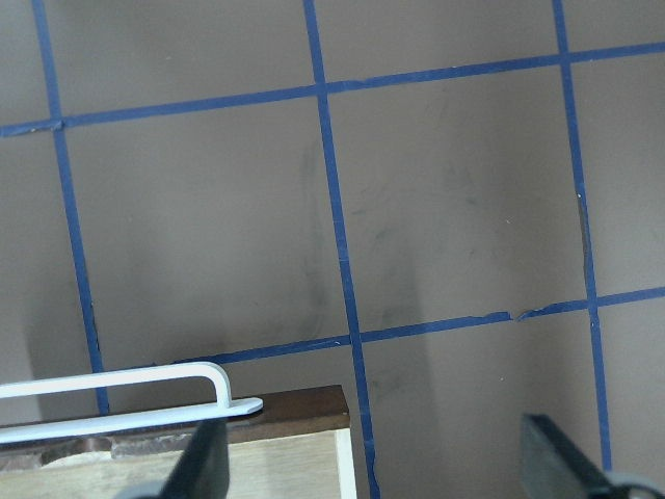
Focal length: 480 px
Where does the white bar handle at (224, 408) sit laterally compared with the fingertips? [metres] 0.083 metres left
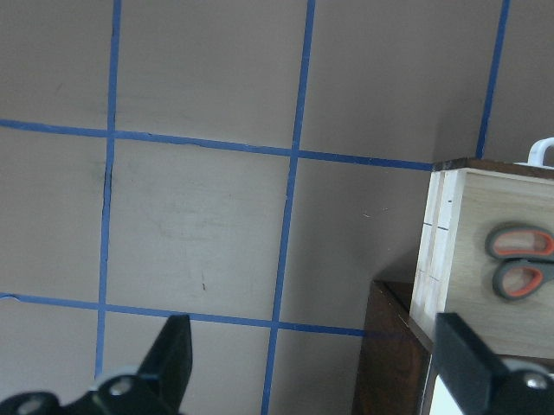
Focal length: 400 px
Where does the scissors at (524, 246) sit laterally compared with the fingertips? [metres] 0.239 metres right
